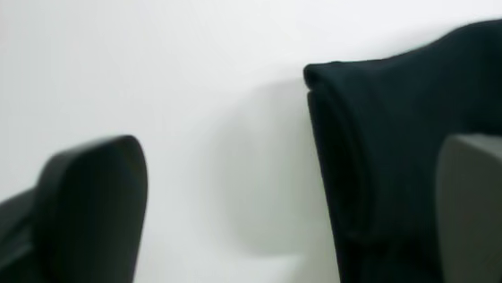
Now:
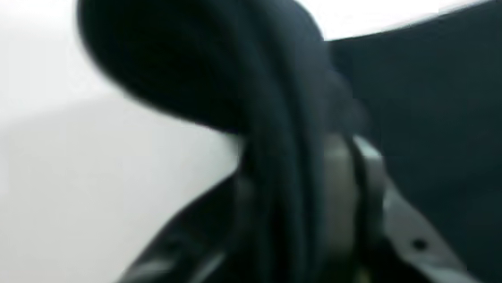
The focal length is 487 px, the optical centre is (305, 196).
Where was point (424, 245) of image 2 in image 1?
on the gripper
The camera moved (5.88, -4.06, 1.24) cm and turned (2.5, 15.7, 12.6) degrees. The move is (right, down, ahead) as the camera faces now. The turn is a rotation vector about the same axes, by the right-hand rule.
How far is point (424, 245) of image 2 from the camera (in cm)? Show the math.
Same point in image 1: it moves with the camera, so can't triangulate
Estimated depth: about 8.9 cm
